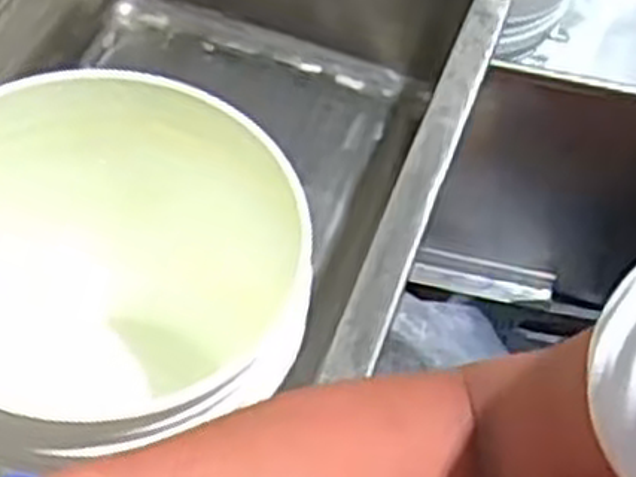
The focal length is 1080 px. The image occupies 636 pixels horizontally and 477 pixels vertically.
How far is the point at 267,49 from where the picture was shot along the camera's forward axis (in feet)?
4.332

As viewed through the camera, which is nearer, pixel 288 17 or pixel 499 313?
pixel 288 17

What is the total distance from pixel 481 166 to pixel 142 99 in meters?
0.802

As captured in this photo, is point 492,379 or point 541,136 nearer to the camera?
point 492,379

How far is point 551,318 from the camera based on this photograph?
166.8 centimetres

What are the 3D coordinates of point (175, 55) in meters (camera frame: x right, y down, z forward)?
(-0.176, -0.225, 1.327)

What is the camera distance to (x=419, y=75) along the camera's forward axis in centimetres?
131.0

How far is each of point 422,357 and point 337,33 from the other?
19.54 inches

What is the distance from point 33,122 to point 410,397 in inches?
20.11

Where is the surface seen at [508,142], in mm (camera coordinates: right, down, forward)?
(259, -131, 1477)

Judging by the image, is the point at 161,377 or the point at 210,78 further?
the point at 210,78

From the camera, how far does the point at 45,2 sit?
1.266 m

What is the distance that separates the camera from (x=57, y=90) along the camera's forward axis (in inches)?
32.31

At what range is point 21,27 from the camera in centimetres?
124.4

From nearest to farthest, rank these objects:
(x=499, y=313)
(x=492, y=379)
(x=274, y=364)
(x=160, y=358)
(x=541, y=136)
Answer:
(x=492, y=379)
(x=274, y=364)
(x=160, y=358)
(x=541, y=136)
(x=499, y=313)

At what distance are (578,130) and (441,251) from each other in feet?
1.107

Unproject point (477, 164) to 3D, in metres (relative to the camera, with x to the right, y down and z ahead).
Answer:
(0.226, -0.105, 1.540)

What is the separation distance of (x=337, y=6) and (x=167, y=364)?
489mm

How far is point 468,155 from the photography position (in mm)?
1532

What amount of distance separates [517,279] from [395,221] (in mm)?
754

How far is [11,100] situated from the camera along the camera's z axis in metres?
0.829

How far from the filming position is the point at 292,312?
30.33 inches

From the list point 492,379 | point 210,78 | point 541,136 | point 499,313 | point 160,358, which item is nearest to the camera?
point 492,379
